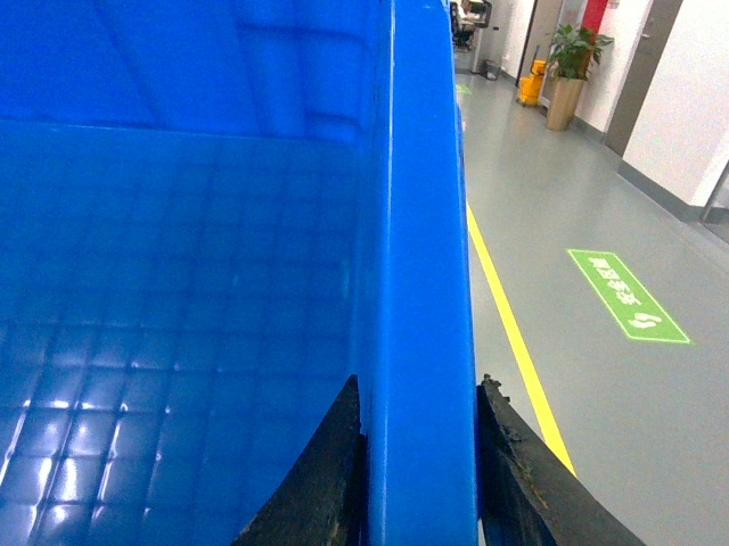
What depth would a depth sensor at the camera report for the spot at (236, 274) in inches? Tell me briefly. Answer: Roughly 9.7 inches from the viewpoint.
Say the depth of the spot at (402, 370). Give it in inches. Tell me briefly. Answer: Roughly 2.9 inches from the viewpoint.
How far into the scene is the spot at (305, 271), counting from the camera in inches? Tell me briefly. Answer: 9.8 inches, roughly.
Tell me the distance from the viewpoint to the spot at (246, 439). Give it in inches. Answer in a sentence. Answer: I'd say 8.3 inches.
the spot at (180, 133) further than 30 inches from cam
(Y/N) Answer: N
